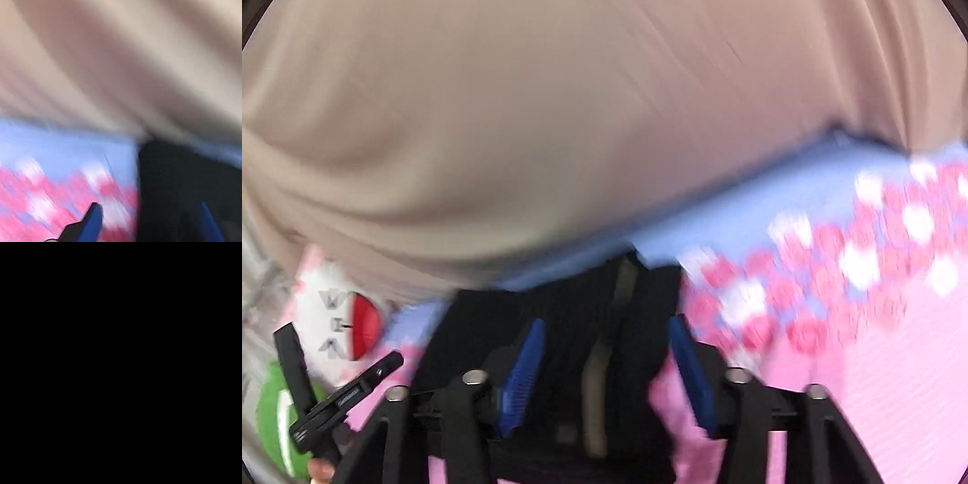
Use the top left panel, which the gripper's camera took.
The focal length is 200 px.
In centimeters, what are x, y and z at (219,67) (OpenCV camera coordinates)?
(10.0, -5.9, 18.7)

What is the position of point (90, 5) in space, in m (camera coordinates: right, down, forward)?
(-0.035, -0.122, 0.185)

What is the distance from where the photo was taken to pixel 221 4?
0.150 meters

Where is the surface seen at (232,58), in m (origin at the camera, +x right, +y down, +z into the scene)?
(0.109, -0.068, 0.176)

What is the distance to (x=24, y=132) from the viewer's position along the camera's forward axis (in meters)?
0.368

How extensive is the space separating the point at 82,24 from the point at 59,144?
8.24 inches

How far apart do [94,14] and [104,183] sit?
21.6 centimetres

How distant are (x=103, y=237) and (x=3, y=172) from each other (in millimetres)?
194

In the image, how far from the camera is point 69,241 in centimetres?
7.3

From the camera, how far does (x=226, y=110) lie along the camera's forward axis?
0.227 meters

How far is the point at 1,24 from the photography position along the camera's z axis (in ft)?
0.781

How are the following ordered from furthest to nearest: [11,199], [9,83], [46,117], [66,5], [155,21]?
[46,117], [9,83], [11,199], [66,5], [155,21]

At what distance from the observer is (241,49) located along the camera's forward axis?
0.551ft

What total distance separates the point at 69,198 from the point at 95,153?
99 mm

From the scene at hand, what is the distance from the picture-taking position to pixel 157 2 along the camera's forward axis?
0.531 ft

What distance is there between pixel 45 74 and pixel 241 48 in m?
0.261

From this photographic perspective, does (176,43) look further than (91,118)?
No

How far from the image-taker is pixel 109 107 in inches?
11.99

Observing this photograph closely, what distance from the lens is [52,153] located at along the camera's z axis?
1.054 ft

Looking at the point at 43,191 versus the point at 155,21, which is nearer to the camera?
the point at 155,21

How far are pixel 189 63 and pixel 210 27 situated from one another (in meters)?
0.046

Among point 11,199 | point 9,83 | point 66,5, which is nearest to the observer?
point 66,5

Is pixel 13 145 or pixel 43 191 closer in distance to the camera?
pixel 43 191
